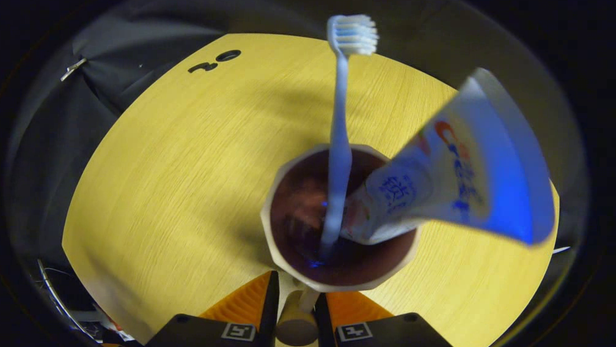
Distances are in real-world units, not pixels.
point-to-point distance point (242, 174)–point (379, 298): 21.5 cm
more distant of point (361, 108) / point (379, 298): point (361, 108)
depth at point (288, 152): 22.2 cm
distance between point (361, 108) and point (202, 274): 30.3 cm
